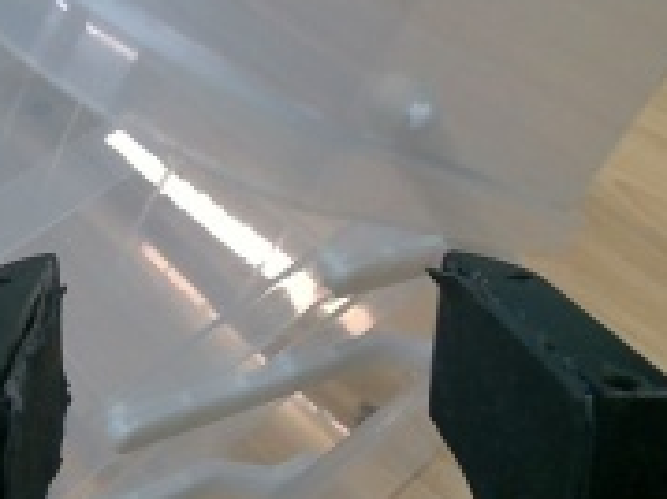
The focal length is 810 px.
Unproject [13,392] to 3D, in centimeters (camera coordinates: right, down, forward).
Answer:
(-3.0, 1.3, 7.1)

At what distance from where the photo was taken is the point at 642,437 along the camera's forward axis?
75 mm

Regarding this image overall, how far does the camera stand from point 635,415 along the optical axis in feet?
0.244

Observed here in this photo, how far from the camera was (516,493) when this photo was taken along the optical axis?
8.5cm

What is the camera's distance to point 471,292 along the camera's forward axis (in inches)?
3.72

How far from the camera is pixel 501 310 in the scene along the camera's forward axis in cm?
9.0

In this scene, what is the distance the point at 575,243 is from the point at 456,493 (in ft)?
0.453

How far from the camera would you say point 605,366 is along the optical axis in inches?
3.14

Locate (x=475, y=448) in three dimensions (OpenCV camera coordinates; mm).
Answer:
(15, 22, 93)

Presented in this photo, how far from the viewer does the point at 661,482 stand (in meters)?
0.076

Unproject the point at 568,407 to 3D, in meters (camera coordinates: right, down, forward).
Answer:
(0.020, 0.014, 0.077)

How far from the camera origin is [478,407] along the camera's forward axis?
9.3cm

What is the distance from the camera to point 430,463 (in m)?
0.322
